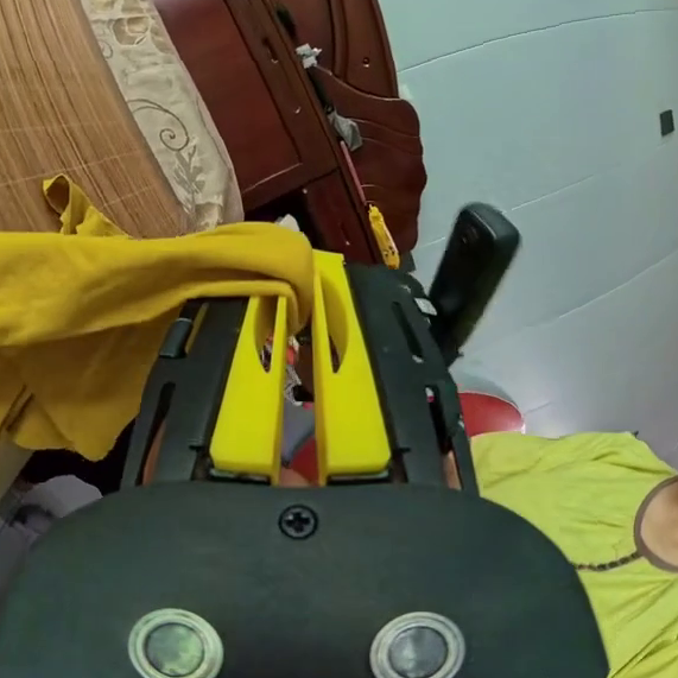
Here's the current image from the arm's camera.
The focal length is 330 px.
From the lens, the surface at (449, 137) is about 46.6 in away.
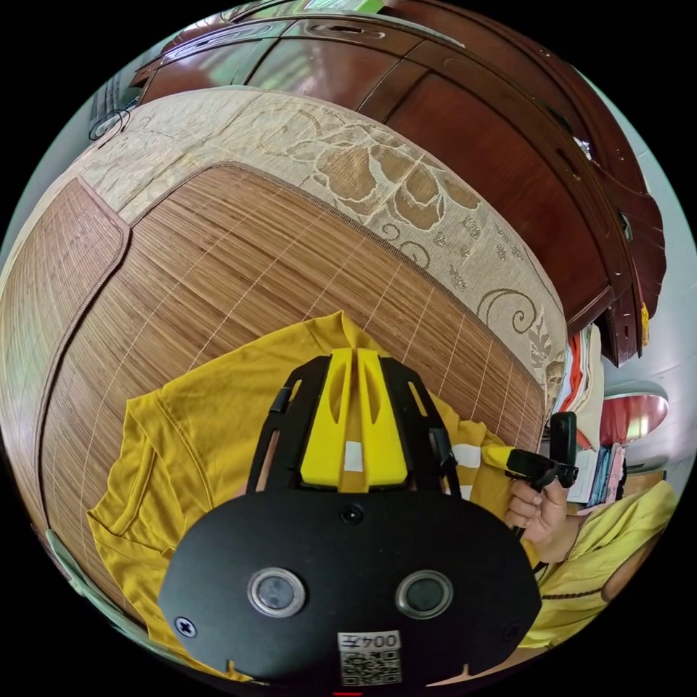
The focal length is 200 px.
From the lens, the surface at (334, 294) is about 10.6 in away.
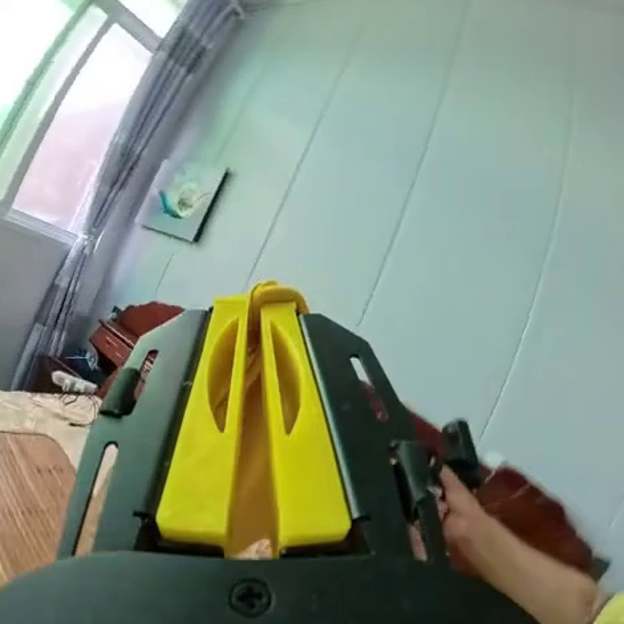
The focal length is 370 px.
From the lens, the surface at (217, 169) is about 98.5 in away.
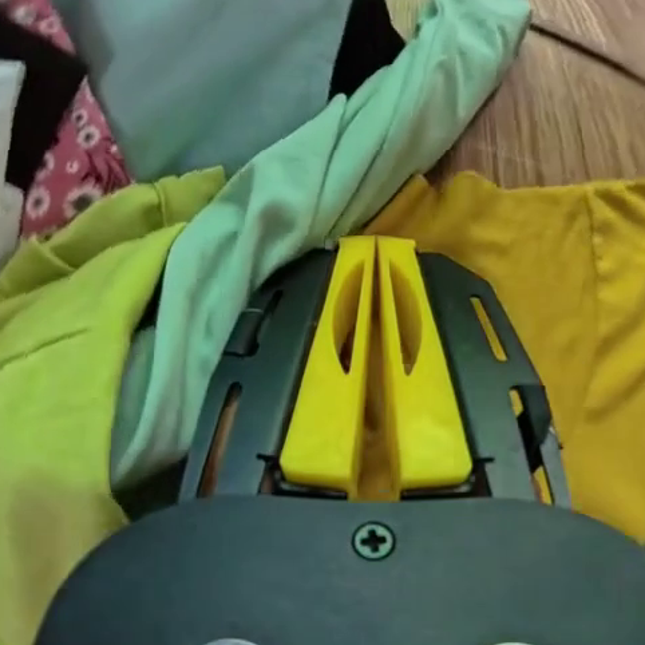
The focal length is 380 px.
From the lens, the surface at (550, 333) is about 9.8 in away.
